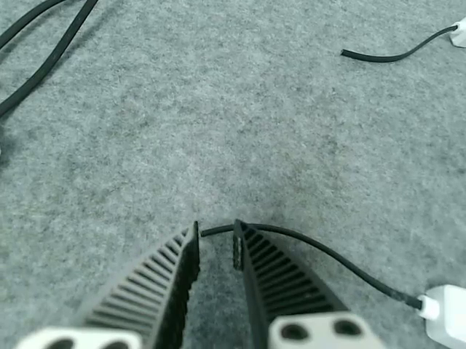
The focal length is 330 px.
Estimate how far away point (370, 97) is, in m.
0.23
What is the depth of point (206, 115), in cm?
19.8
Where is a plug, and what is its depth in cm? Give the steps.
Location: (459, 35)
Edge pixels: (457, 22), (457, 46)
Apparent size = 46 − 22 = 24 px
Real size ≈ 2.0 cm
Distance from the camera = focal length × real size / apparent size = 330 × 2.0 / 24 = 27.5 cm
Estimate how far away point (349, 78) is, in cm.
23.5
